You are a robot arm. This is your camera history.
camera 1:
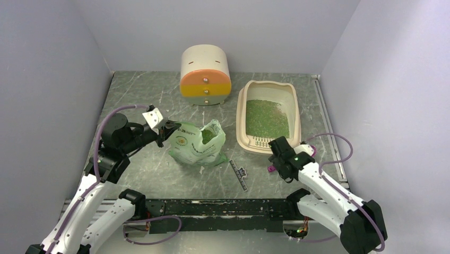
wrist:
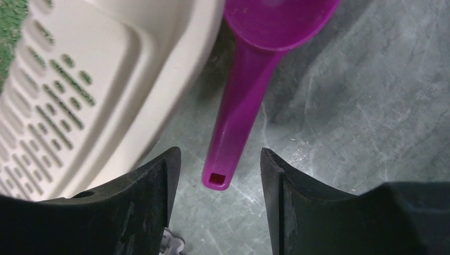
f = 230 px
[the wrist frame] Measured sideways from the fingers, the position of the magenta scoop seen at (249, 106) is 0.02 m to the right.
